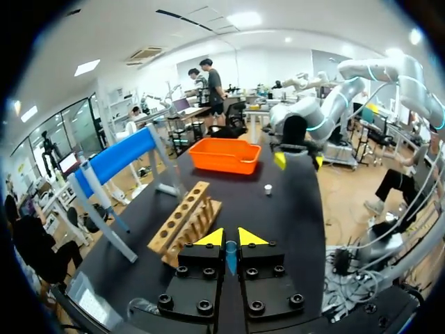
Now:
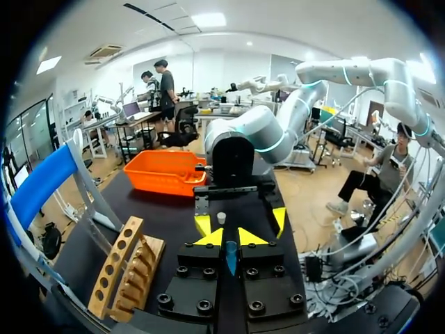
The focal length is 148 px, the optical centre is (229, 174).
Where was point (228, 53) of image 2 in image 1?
[269, 50]
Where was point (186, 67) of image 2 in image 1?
[230, 64]
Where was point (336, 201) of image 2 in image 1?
[374, 200]
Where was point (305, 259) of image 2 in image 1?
[336, 251]
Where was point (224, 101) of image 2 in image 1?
[271, 97]
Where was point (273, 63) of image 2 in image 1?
[314, 59]
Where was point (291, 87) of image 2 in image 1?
[332, 83]
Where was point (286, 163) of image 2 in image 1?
[329, 159]
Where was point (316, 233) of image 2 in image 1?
[350, 229]
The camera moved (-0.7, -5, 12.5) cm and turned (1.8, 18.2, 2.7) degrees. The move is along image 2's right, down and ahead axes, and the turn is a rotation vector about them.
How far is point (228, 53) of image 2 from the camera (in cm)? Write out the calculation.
Match in image 1: (269, 50)
Lens distortion: too large to triangulate
Estimated depth ≈ 361.7 cm
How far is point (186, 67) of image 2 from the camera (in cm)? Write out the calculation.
Match in image 1: (230, 64)
Lens distortion: too large to triangulate
Estimated depth ≈ 392.8 cm
